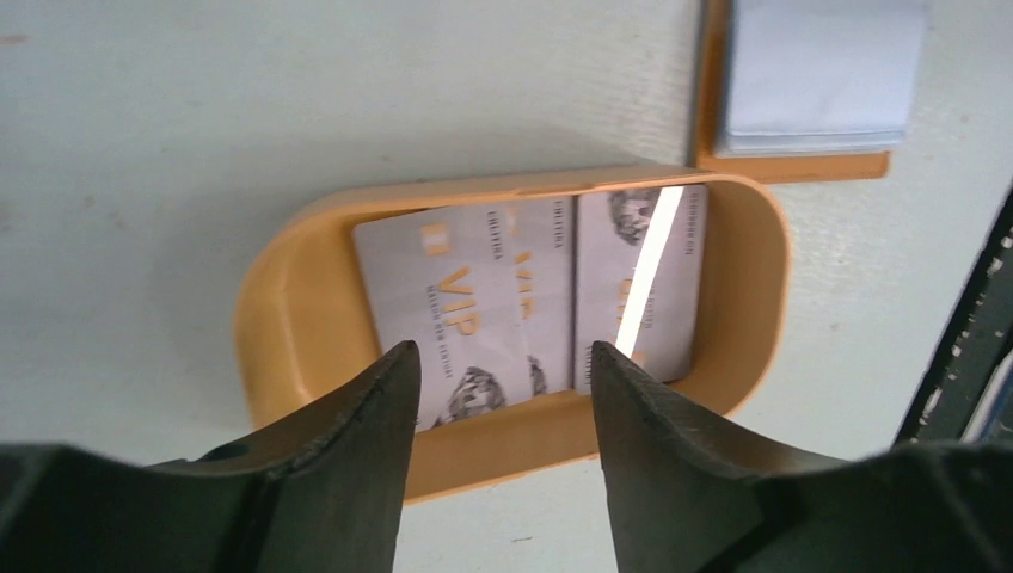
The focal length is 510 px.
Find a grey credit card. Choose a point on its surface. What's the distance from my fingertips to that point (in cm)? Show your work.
Where the fingertips would meet: pixel (503, 349), depth: about 14.9 cm
Grey credit card: pixel (434, 253), depth: about 18.0 cm
Forward = object depth - fingertip depth = 18.0 - 14.9 = 3.1 cm
Right of the fingertips: about -2.5 cm
Down from the fingertips: about -3.0 cm
Distance = sqrt(forward^2 + right^2 + down^2) = sqrt(3.1^2 + (-2.5)^2 + (-3.0)^2) = 5.0 cm
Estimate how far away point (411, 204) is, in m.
0.152
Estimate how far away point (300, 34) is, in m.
0.159
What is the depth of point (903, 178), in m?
0.252
